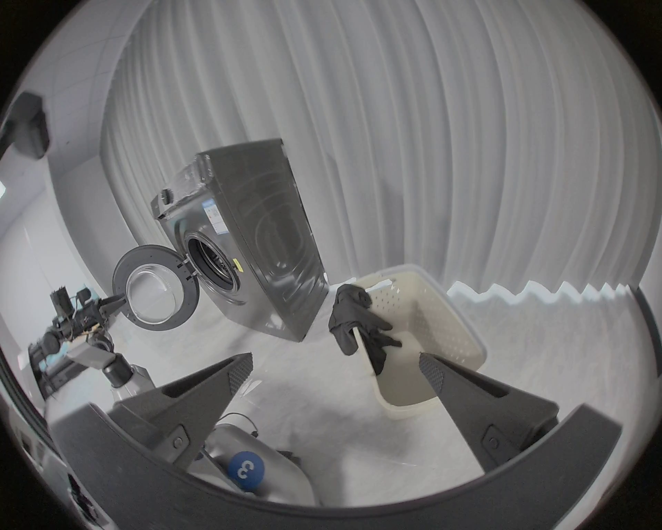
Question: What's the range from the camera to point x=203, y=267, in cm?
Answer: 78.1 cm

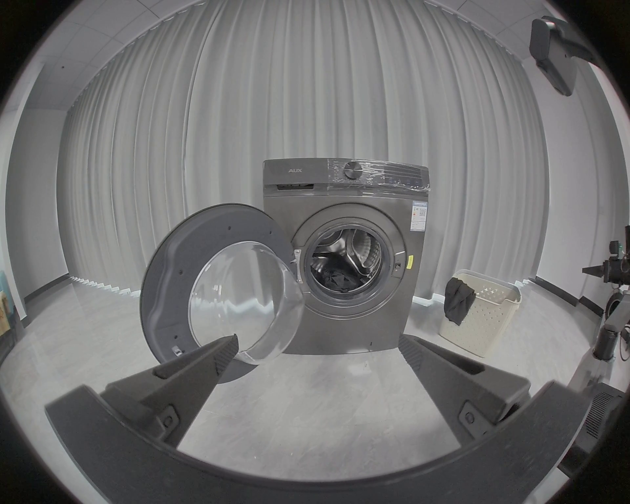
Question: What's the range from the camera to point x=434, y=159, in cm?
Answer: 88.4 cm

